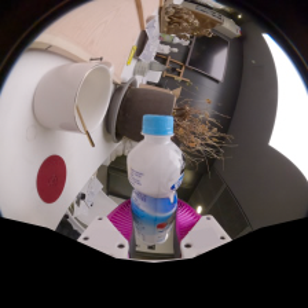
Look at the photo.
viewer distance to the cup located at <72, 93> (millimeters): 75
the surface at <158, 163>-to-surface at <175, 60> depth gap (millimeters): 1836
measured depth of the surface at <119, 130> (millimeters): 426
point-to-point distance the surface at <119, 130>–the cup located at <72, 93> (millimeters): 358
